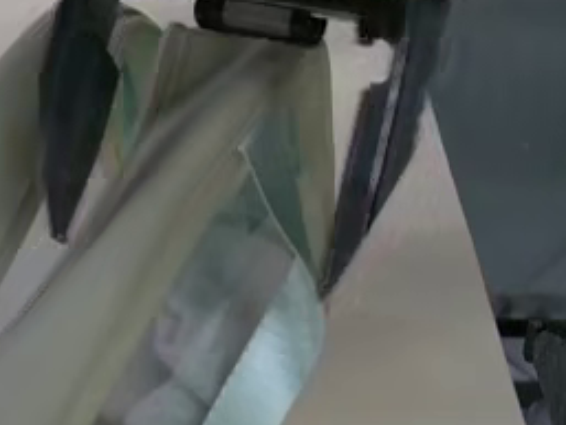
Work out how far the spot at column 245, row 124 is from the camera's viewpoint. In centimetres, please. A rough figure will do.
That's 23 centimetres.

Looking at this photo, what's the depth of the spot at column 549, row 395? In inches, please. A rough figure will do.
Estimated at 4 inches.

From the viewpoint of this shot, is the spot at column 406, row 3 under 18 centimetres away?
No

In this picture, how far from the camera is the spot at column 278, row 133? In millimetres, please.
About 246 millimetres from the camera.

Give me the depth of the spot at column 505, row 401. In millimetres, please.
Depth: 356 millimetres.

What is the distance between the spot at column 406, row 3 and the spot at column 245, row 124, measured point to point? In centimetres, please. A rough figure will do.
About 5 centimetres.

